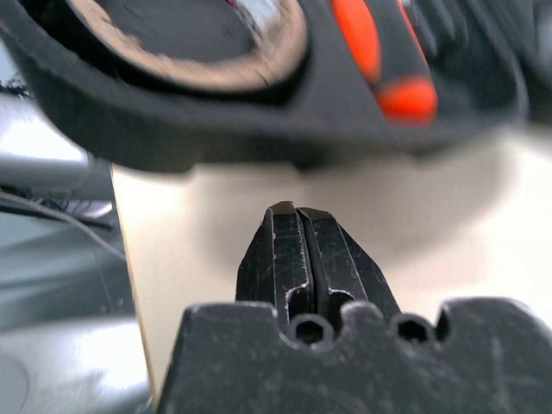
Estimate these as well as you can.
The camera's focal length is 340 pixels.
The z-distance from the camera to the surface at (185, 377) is 0.044 metres.
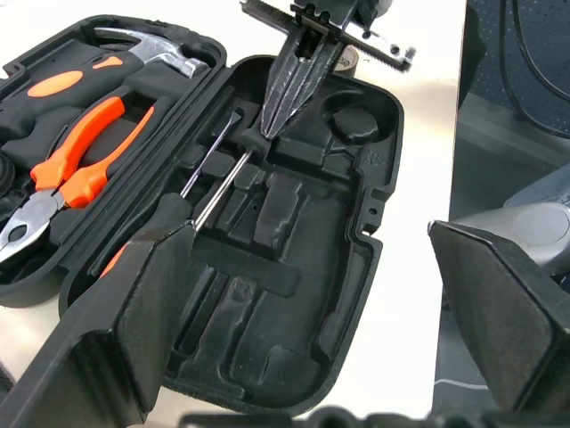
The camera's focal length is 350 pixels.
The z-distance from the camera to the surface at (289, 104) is 0.227 metres.
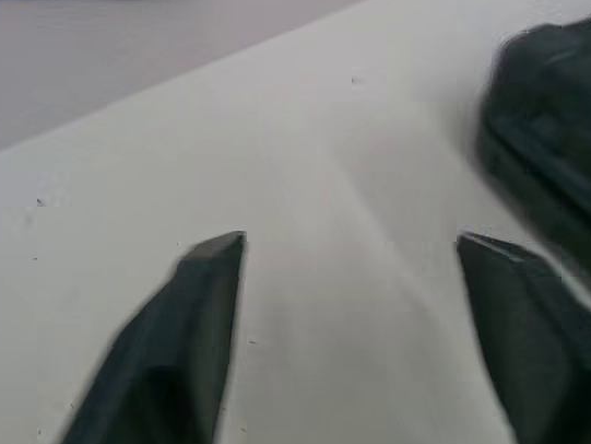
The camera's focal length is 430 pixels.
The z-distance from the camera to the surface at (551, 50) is 0.167 metres.
